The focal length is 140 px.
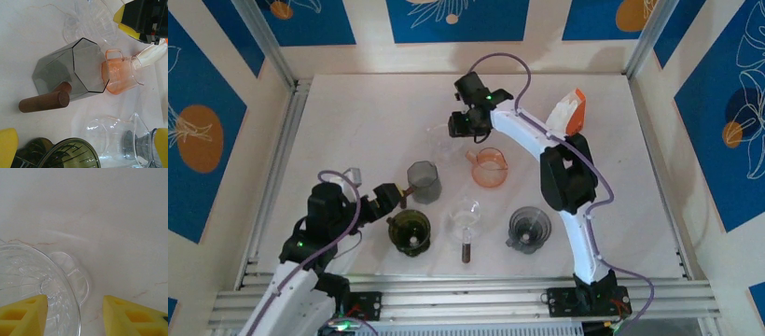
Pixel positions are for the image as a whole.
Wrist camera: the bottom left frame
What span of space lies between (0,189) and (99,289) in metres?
0.203

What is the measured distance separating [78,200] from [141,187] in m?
0.075

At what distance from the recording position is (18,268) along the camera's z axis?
143 mm

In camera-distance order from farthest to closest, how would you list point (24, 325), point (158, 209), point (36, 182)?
point (36, 182) → point (158, 209) → point (24, 325)

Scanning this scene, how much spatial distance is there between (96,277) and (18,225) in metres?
0.132

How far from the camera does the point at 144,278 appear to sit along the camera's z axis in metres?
0.163

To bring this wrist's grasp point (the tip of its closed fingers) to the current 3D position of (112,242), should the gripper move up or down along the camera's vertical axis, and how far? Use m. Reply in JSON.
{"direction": "up", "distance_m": 0.046}

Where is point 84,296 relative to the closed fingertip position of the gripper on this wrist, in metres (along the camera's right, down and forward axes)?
(0.006, 0.023, 0.081)

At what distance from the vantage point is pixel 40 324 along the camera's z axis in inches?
2.90

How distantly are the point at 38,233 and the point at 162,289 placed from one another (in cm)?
16.6

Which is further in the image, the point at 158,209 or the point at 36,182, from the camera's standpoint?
the point at 36,182

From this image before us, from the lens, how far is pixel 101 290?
0.171 meters

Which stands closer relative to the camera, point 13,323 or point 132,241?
point 13,323

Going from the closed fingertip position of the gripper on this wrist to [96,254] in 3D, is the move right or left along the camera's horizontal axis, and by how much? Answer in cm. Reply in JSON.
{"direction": "right", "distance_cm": 2.1}

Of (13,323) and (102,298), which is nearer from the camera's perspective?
(13,323)

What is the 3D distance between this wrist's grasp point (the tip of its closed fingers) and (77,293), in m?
0.085

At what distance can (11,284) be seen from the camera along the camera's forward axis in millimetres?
147

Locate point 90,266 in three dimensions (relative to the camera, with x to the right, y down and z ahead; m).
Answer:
(0.007, 0.019, 0.173)

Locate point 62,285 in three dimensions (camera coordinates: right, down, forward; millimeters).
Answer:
(-27, 41, 167)

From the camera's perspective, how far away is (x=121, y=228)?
0.546 ft

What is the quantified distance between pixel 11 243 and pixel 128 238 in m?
0.160

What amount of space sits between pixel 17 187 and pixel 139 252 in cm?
18.7

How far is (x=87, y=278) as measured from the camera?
0.174 metres

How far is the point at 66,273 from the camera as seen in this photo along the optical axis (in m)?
0.179

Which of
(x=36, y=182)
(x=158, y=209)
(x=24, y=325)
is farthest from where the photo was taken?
(x=36, y=182)

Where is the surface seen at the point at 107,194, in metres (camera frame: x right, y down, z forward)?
(0.028, -0.070, 0.169)

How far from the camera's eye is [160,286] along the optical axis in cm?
16.0
